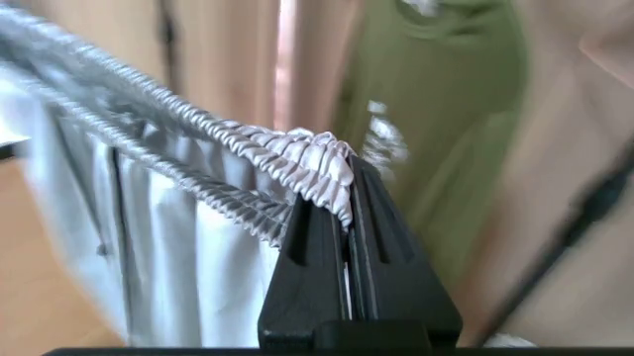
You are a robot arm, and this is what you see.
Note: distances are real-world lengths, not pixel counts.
Distance (the spot at 411,205, the spot at 440,127) = 0.098 m.
the spot at 406,97 z distance from camera = 0.370 m.
camera range to the spot at 27,221 = 1.293 m.
the spot at 336,47 observed depth = 0.686 m.
sensor-to-spot at 38,223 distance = 1.285 m.
depth reading for the spot at 411,205 = 0.361 m.
more distant: the spot at 440,127 or the spot at 55,292 = The spot at 55,292.
